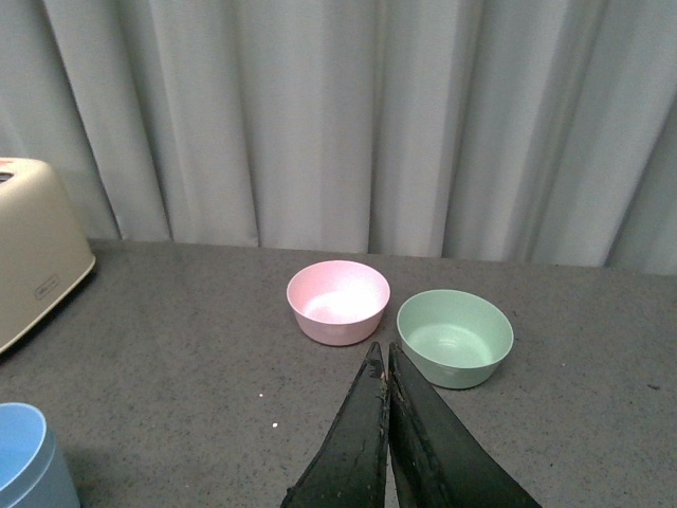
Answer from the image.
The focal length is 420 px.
Ranking the blue cup near <36, 481> and the cream toaster near <46, 253> by depth, the farther comes out as the cream toaster.
